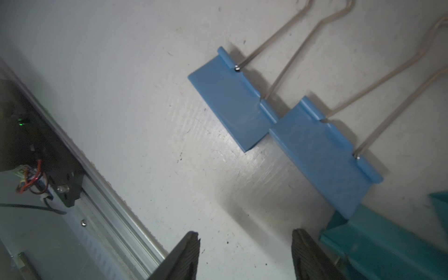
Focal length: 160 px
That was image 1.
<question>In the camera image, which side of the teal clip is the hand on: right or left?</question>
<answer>left</answer>
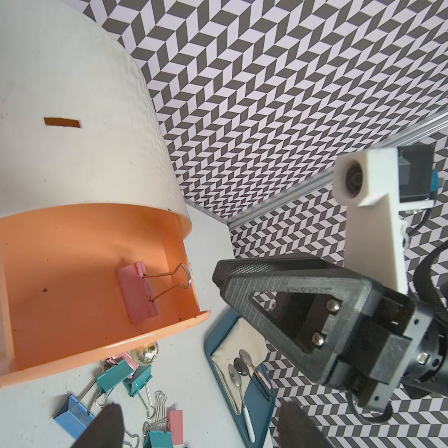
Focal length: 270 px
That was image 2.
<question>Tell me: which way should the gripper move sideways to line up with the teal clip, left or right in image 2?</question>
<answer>left</answer>
